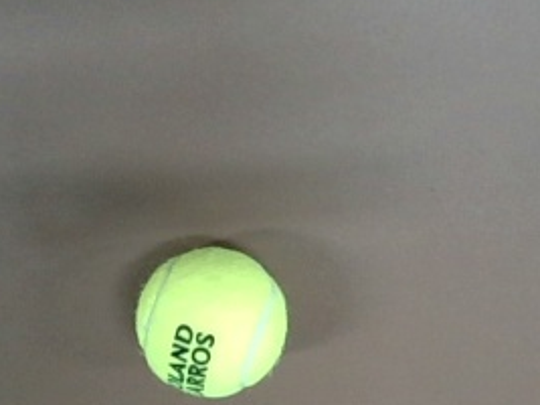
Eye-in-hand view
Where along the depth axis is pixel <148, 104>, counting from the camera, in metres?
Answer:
0.358 metres.
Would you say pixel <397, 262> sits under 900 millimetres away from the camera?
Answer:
Yes.
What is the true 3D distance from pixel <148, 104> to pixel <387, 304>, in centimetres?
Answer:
15.4 centimetres.
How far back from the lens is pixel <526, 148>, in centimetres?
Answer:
36.3 centimetres.
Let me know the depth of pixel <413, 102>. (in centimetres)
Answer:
35.5 centimetres.
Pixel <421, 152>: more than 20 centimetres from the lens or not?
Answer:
Yes.
